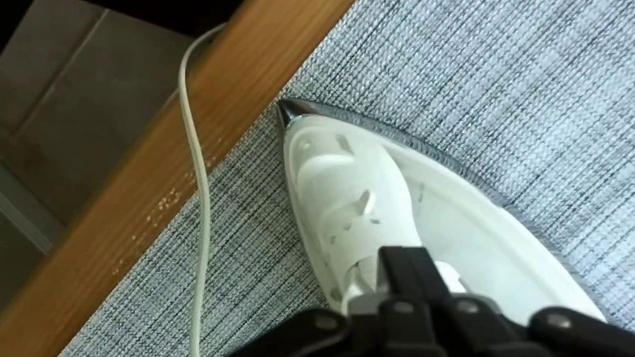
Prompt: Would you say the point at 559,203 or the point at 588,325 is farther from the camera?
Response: the point at 559,203

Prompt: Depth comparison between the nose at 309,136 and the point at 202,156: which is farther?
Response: the point at 202,156

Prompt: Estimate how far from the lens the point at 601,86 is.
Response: roughly 29.0 cm

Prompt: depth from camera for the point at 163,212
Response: roughly 33.9 cm

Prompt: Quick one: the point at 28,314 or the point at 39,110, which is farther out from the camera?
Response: the point at 39,110

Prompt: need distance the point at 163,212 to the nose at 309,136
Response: roughly 12.0 cm

